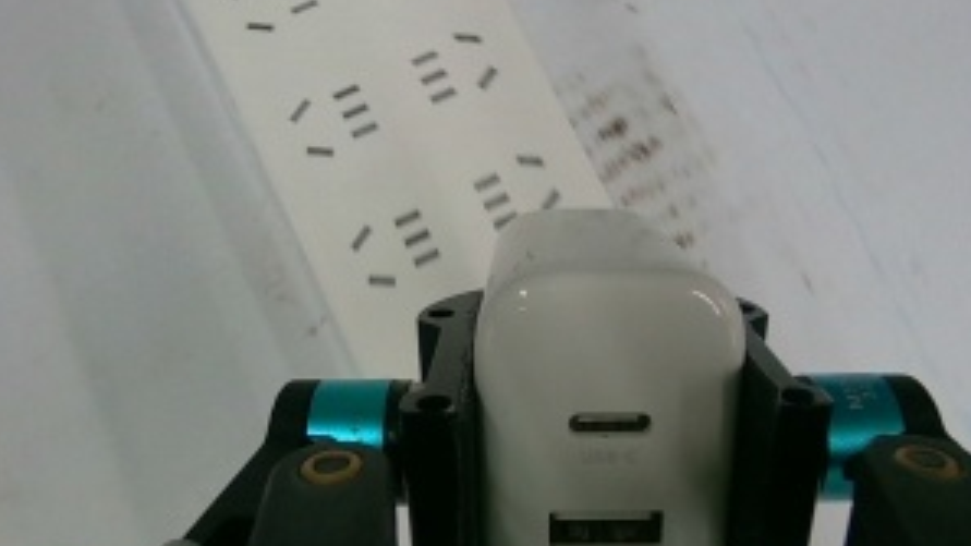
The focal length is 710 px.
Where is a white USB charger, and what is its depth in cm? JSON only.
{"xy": [606, 501], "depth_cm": 9.2}
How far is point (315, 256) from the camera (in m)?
0.202
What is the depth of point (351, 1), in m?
0.208
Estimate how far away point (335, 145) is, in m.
0.206
